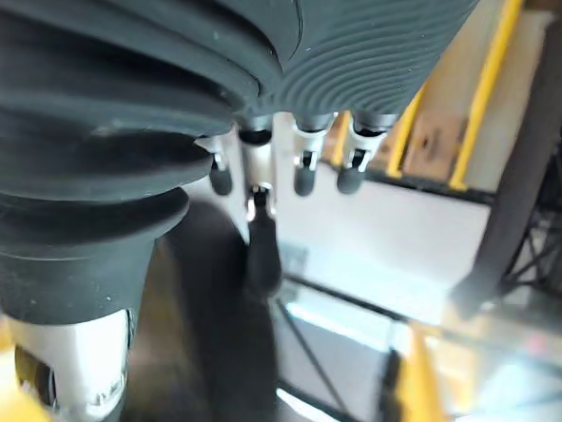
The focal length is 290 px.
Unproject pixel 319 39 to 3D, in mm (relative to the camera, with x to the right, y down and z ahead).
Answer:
(7, -33, 57)

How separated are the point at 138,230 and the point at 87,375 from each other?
6.2cm

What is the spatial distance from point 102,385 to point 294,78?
11.6 cm

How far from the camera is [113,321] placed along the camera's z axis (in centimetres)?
9.4

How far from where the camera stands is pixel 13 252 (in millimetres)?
62

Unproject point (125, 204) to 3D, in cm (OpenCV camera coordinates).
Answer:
(-4.1, -0.2, 7.5)

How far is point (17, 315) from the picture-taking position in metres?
0.081

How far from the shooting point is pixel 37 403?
0.099 m

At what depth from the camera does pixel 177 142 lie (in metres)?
0.071

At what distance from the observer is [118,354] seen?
96 millimetres

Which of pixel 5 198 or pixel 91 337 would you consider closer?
pixel 5 198

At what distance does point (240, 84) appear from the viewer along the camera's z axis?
0.202 feet

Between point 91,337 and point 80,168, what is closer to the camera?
point 80,168

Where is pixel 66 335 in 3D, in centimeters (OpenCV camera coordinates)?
(-7.0, 4.1, 8.9)

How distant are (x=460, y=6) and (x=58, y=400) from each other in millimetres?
159

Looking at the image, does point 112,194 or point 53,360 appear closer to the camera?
point 112,194

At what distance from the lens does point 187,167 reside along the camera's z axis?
2.87 inches

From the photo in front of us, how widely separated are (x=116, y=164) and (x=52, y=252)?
29 millimetres

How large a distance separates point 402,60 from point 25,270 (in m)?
0.108

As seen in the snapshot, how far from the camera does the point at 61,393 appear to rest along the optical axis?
9.3cm
